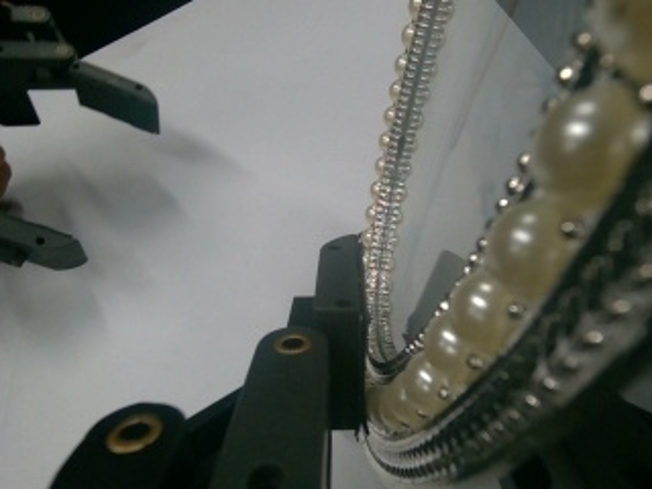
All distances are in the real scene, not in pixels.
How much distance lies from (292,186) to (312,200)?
0.056 ft

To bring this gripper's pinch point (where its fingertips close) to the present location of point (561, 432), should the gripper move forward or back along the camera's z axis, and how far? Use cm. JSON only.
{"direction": "back", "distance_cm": 6.1}

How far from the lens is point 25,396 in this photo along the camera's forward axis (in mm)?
173

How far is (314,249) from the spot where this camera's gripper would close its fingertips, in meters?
0.073

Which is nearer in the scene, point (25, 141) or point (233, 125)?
point (233, 125)

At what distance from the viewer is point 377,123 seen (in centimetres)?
22.8

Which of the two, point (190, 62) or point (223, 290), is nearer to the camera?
point (223, 290)

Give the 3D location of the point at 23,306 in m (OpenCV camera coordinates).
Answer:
(-0.136, 0.028, 0.208)

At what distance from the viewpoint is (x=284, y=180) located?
0.218m

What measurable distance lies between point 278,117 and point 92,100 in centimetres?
9.3

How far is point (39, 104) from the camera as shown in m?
0.361

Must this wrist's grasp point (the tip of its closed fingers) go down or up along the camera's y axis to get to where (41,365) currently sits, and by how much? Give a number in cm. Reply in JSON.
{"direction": "down", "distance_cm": 4.2}

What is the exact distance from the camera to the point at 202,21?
0.397 meters

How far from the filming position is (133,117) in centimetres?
22.8

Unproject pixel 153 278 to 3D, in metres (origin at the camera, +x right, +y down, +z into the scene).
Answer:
(-0.074, 0.015, 0.197)

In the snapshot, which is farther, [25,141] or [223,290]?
[25,141]

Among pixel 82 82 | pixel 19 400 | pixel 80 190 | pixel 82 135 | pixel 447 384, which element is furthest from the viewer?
pixel 82 135

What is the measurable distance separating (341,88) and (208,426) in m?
0.231

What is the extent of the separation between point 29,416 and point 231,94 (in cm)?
20.8

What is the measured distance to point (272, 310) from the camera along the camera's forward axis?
0.168 m

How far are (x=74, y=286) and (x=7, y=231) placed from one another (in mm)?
47

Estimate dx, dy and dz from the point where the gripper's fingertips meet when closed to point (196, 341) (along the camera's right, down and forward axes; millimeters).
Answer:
(-64, 30, 57)

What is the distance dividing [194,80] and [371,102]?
146mm

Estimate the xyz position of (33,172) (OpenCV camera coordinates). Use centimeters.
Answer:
(-18.4, -4.6, 28.9)

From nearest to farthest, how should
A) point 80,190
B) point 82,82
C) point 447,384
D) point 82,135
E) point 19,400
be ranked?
point 447,384
point 19,400
point 82,82
point 80,190
point 82,135

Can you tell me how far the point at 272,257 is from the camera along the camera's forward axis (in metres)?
0.186

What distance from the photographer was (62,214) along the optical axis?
0.250 meters
